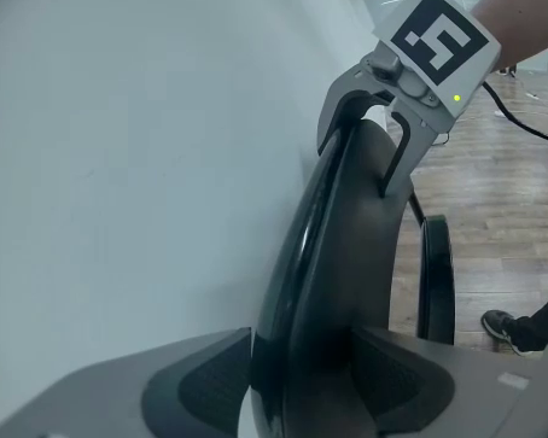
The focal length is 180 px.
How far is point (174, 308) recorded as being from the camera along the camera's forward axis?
0.105 meters

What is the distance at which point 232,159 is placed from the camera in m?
0.160

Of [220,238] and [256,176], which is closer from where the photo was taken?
[220,238]

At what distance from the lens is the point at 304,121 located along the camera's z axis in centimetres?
26.2

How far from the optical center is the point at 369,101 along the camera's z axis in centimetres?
17.1

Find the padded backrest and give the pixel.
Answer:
(332, 251)

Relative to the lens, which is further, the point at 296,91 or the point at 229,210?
the point at 296,91

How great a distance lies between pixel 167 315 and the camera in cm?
10.1

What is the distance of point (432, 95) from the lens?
0.358ft

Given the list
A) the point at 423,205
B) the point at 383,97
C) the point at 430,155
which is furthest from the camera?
the point at 430,155

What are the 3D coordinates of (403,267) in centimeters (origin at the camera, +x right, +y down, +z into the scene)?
(69.1, 24.8, 80.3)

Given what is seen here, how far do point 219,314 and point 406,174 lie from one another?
21.5 cm

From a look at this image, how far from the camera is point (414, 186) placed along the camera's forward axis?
1.101m

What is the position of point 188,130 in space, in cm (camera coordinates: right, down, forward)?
(-6.5, -6.7, 13.1)

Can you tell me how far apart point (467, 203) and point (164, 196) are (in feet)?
4.758

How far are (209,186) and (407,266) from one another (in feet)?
3.405

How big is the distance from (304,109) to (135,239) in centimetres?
28.3

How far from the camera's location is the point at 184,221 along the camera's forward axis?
0.121m
